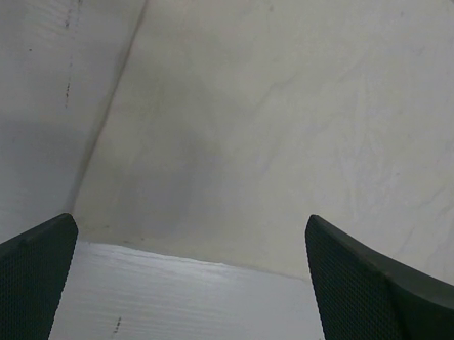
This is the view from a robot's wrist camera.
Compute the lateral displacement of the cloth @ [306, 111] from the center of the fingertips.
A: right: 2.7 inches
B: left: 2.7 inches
A

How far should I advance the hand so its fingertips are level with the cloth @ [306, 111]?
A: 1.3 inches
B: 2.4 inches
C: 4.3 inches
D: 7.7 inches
C

